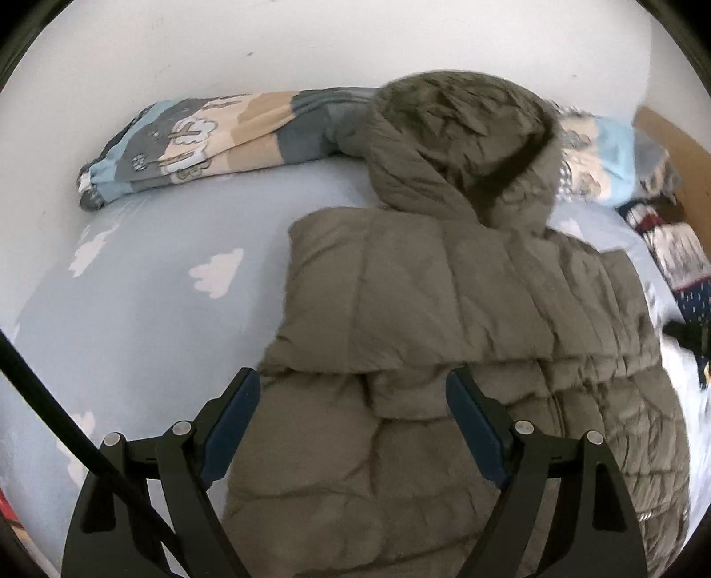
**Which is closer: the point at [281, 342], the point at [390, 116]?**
the point at [281, 342]

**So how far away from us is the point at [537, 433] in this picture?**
~6.3 cm

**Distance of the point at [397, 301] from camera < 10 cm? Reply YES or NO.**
NO

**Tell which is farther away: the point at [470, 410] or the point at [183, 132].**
the point at [183, 132]

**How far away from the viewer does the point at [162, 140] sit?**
~44.3 cm

